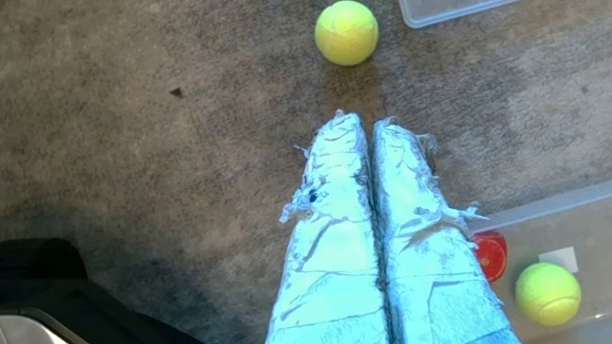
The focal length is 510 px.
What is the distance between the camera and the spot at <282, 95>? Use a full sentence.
The spot at <282, 95> is at a depth of 57.7cm.
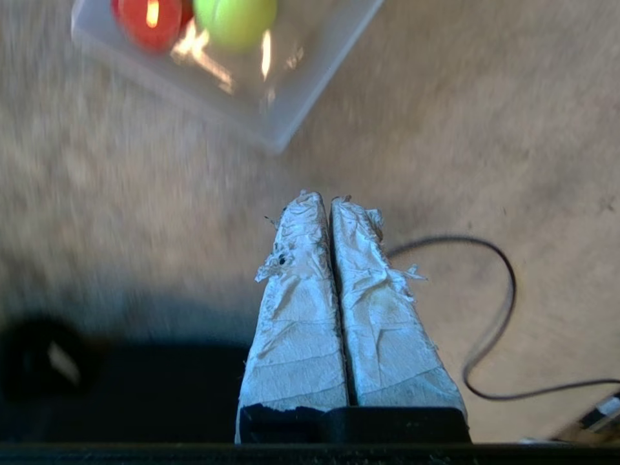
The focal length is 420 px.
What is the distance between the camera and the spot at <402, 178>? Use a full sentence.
The spot at <402, 178> is at a depth of 48.8cm.
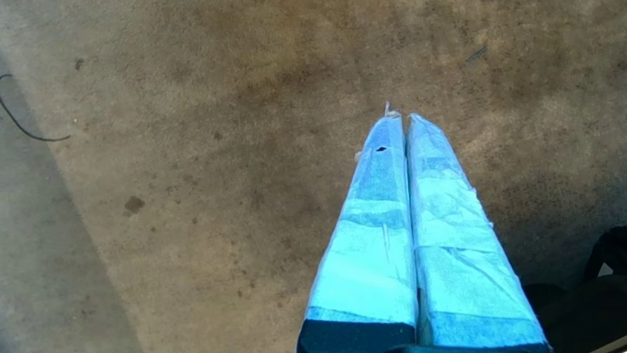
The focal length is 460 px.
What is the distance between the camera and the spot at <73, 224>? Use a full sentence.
The spot at <73, 224> is at a depth of 60.0cm.
